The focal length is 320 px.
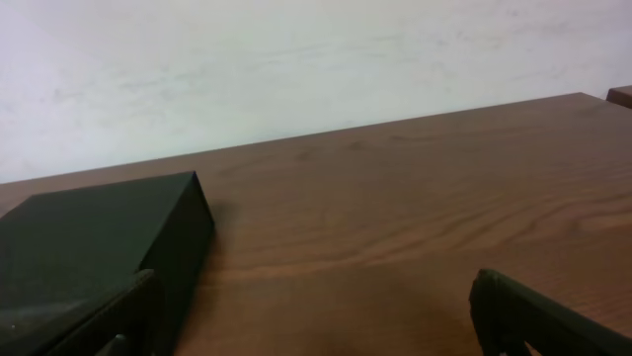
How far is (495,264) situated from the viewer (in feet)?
0.987

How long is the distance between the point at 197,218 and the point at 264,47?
33.1cm

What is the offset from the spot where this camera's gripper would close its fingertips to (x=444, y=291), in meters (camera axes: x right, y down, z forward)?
(0.117, 0.067, 0.189)

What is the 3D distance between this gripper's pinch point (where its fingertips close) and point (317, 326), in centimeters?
19.9

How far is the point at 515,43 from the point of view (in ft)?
1.882

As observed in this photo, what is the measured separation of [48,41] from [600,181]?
0.831 meters

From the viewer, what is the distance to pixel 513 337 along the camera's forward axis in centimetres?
7.4

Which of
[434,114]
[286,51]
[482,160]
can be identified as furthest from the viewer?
[434,114]

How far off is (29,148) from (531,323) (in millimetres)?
818

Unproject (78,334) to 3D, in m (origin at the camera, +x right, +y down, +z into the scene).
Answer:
(-0.047, 0.032, 0.064)

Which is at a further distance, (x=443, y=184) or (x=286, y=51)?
(x=286, y=51)

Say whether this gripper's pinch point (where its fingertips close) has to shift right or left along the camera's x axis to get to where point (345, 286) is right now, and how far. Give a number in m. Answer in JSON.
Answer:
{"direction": "right", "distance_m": 0.031}

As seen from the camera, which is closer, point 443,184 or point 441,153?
point 443,184

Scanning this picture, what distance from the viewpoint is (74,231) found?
0.299 metres

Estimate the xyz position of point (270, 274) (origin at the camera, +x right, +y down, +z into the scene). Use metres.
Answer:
(-0.044, 0.100, 0.329)

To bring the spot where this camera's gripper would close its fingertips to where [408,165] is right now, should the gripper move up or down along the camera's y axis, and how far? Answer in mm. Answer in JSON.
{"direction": "up", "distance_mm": 51}

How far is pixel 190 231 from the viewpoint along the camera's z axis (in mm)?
337

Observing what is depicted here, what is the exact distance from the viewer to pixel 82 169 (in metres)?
0.642

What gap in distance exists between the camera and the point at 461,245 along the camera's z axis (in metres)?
0.327

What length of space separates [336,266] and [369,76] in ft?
1.269

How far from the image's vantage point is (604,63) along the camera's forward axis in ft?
1.980

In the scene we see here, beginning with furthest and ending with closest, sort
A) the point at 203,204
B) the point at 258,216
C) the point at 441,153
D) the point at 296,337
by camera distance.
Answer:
the point at 441,153 > the point at 258,216 > the point at 203,204 > the point at 296,337

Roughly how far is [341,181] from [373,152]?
9.8 centimetres

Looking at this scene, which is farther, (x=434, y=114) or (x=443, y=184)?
(x=434, y=114)

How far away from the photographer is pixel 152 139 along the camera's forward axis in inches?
24.49

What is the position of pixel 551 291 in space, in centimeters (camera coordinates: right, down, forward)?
(20.3, 9.7, 27.0)

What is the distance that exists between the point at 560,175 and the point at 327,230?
1.011 feet
